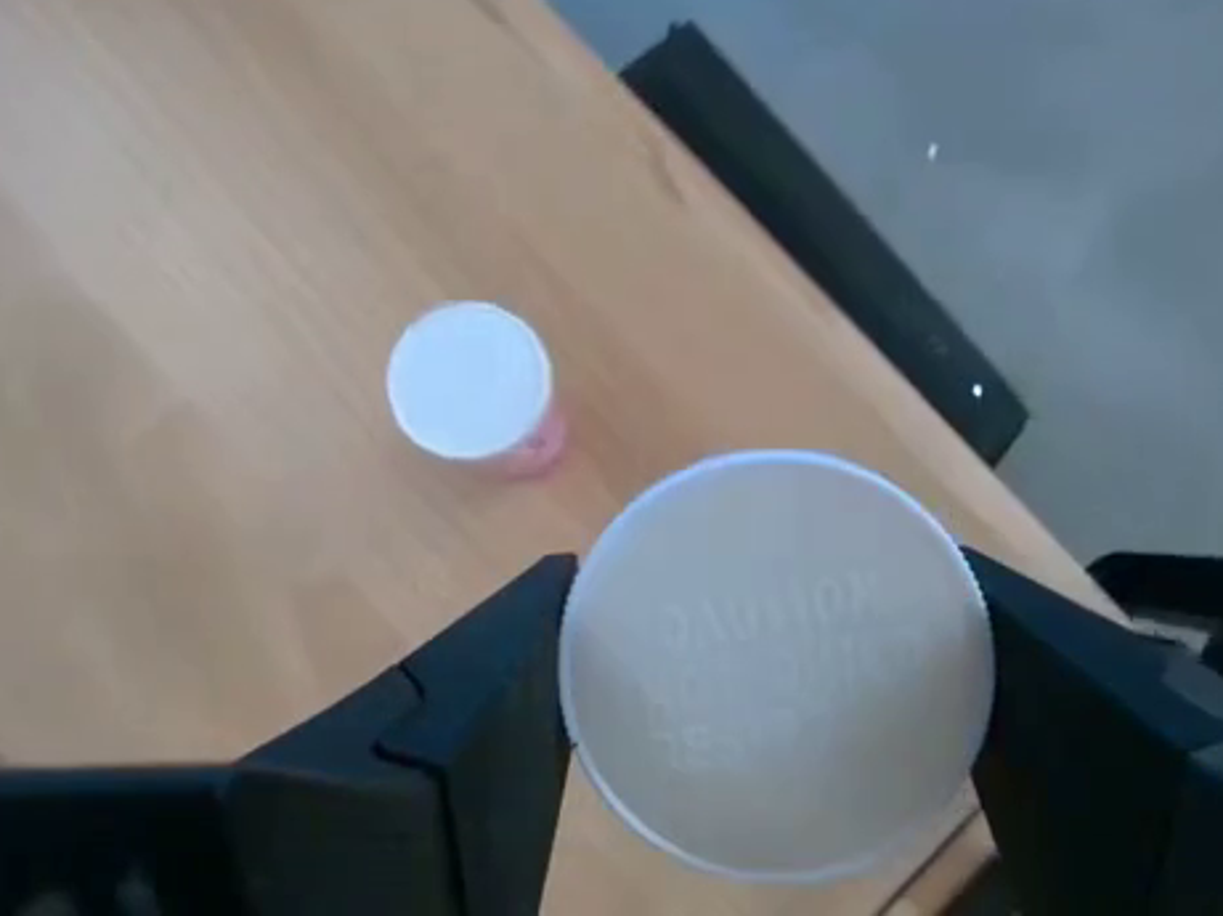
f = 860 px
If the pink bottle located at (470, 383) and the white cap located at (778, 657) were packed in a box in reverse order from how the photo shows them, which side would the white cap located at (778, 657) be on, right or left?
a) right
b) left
b)
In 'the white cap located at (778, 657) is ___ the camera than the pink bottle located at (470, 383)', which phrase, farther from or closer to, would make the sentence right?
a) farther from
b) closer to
b)
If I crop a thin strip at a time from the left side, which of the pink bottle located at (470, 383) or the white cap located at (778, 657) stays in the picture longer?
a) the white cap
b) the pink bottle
a)
